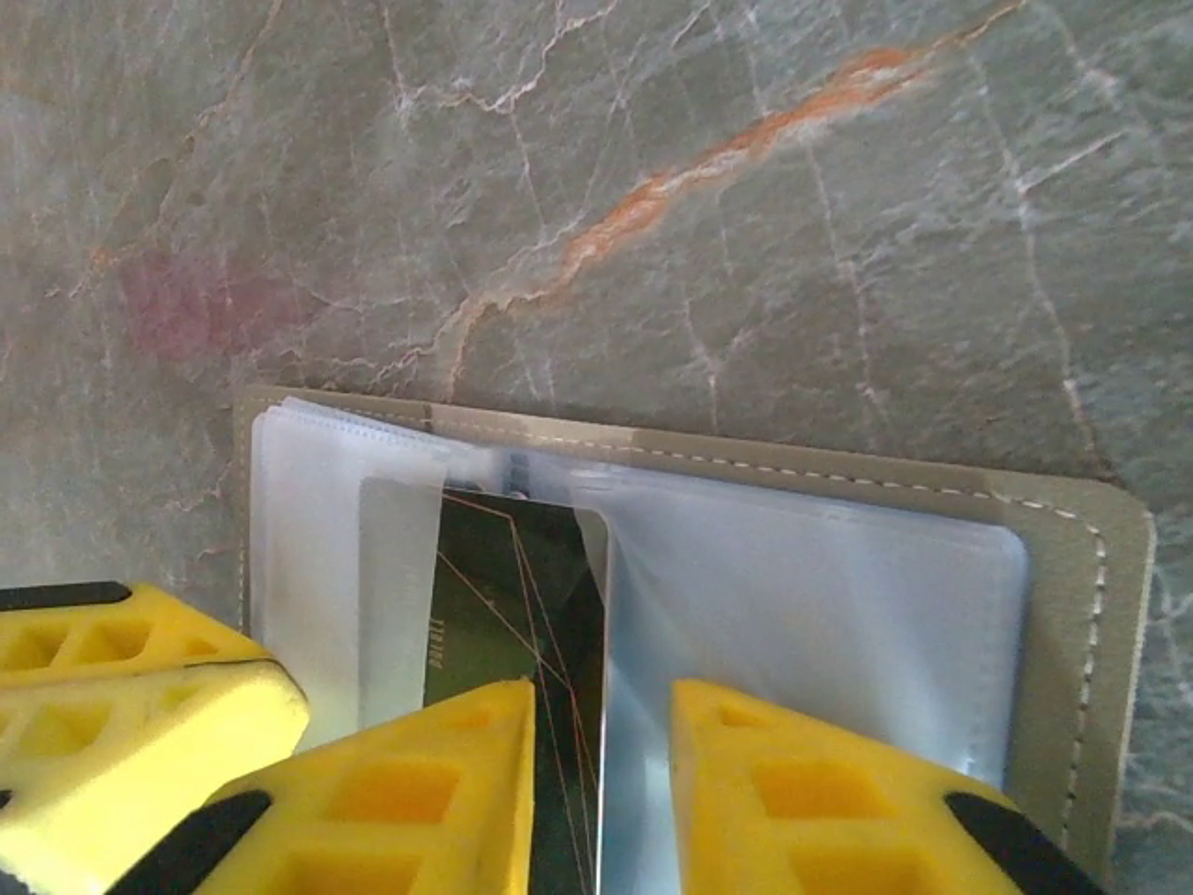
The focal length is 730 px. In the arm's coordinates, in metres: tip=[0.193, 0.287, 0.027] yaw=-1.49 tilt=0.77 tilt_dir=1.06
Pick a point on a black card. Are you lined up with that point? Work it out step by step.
Black card: at (513, 597)
Going straight down, the gripper lands at: (654, 690)
Error right in the image ≈ -0.025 m
Error up in the image ≈ 0.009 m
Image right, in the arm's axes = (cos(yaw), sin(yaw)) = (cos(-1.49), sin(-1.49)) = (0.081, -0.997)
Image up, in the arm's axes = (-sin(yaw), cos(yaw)) = (0.997, 0.081)
Move = error right · image right + error up · image up = -0.025 · (0.081, -0.997) + 0.009 · (0.997, 0.081) = (0.007, 0.026) m
Target = tip + move = (0.193, 0.287) + (0.007, 0.026) = (0.200, 0.313) m
Distance to move = √(0.007² + 0.026²) = 0.027 m
Lined up (within 0.02 m)? 0.027 ≥ 0.02, so no
